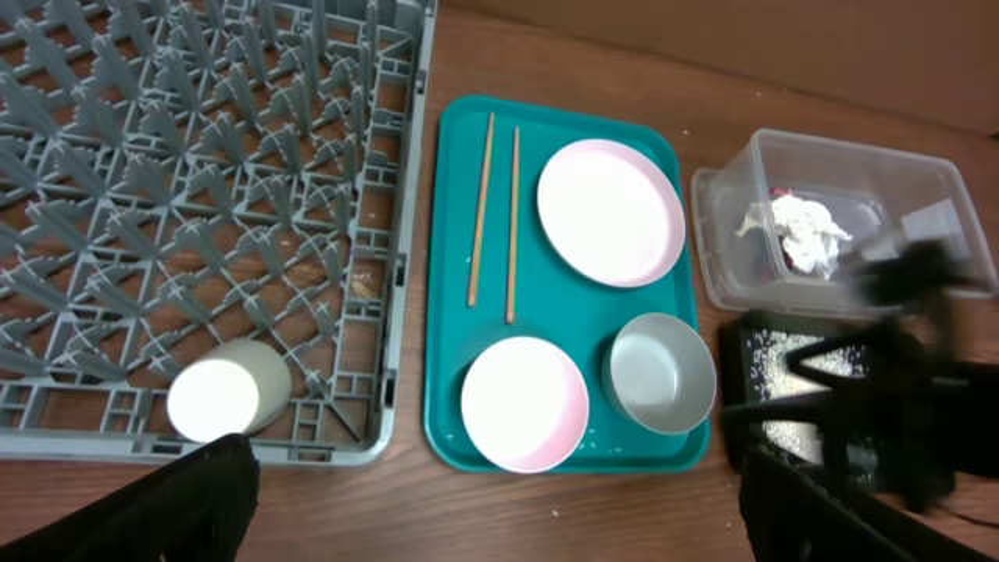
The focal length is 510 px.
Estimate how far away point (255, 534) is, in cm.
41.2
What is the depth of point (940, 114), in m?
0.815
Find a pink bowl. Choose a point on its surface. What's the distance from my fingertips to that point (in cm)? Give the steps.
Where the fingertips would meet: pixel (496, 461), depth ≈ 9.5 cm
Pink bowl: pixel (525, 398), depth ≈ 47.9 cm
Forward = object depth − fingertip depth = 47.9 − 9.5 = 38.4 cm
Right of the fingertips ≈ 2.4 cm
Down from the fingertips ≈ 7.6 cm
Distance = √(forward² + right² + down²) = √(38.4² + 2.4² + 7.6²) = 39.2 cm
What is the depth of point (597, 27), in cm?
67.0
